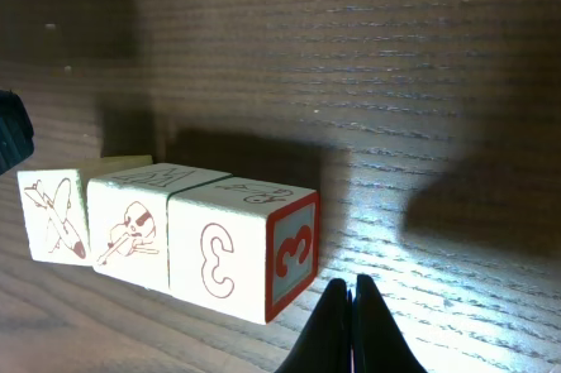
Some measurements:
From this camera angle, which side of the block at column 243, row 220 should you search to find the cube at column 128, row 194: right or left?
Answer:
left
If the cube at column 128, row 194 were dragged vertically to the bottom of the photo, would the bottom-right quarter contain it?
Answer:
no
